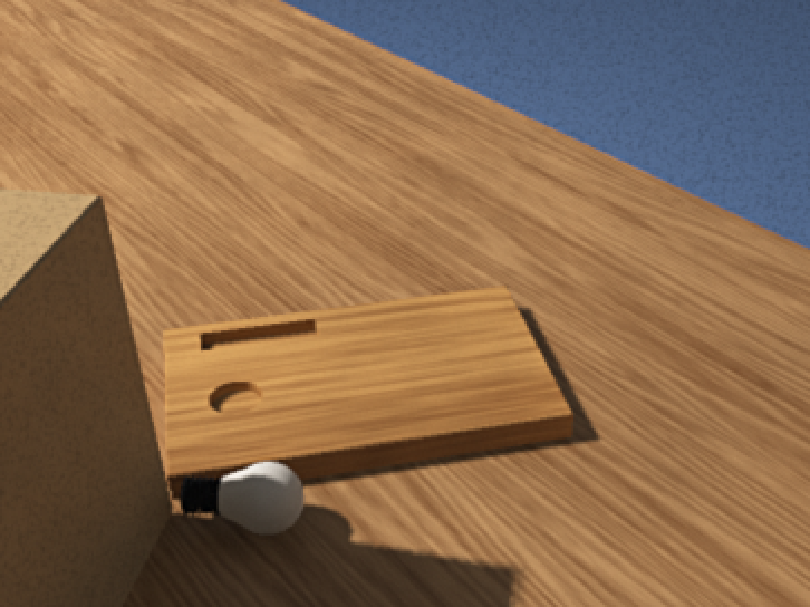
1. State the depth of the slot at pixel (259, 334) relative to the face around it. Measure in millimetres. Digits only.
5
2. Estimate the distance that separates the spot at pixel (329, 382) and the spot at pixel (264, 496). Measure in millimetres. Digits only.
68
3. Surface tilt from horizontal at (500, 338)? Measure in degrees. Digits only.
0
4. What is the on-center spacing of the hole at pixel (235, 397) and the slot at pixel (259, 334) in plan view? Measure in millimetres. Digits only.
38
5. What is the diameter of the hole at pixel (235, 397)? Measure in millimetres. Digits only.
19
